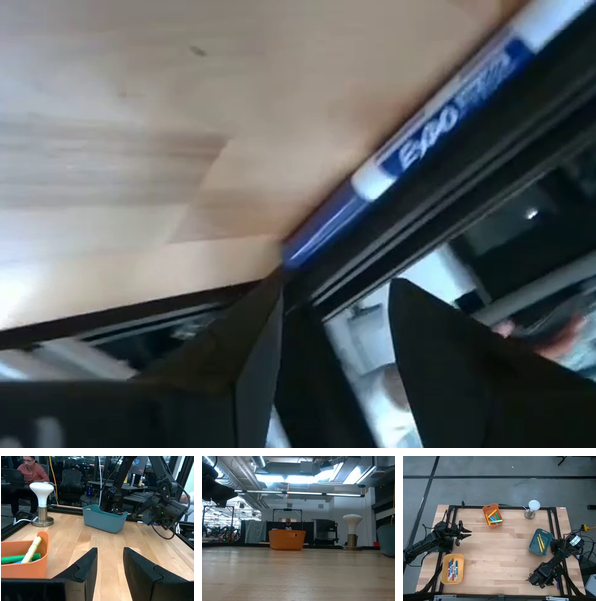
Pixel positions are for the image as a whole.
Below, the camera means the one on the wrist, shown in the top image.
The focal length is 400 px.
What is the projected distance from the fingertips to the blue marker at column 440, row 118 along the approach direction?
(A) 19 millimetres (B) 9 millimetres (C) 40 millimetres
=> (A) 19 millimetres
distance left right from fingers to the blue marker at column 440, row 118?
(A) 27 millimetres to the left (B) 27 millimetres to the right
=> (B) 27 millimetres to the right
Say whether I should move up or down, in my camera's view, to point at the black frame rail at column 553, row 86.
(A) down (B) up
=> (B) up
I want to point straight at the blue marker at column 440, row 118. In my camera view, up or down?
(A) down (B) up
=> (B) up
